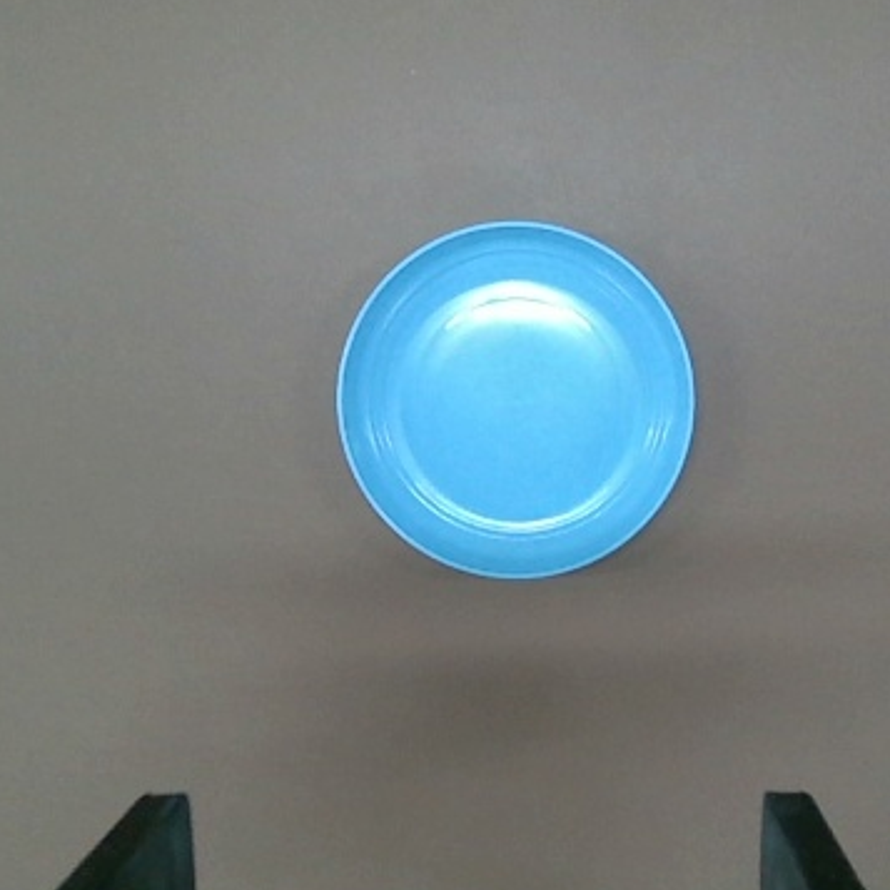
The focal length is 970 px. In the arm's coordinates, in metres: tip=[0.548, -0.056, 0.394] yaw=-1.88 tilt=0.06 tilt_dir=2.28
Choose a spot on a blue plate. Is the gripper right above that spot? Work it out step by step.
Blue plate: at (514, 370)
Going straight down, the gripper lands at: (544, 463)
Gap right in the image ~ -0.017 m
Gap up in the image ~ 0.052 m
Image right, in the arm's axes = (cos(yaw), sin(yaw)) = (cos(-1.88), sin(-1.88)) = (-0.304, -0.953)
Image up, in the arm's axes = (-sin(yaw), cos(yaw)) = (0.953, -0.304)
Move = gap right * image right + gap up * image up = -0.017 * (-0.304, -0.953) + 0.052 * (0.953, -0.304) = (0.055, 0.000) m
New position = tip + move = (0.548, -0.056) + (0.055, 0.000) = (0.603, -0.056) m
Length of the move = sqrt(0.055**2 + 0.000**2) = 0.055 m
Lined up (within 0.02 m)? 0.055 >= 0.02, so no
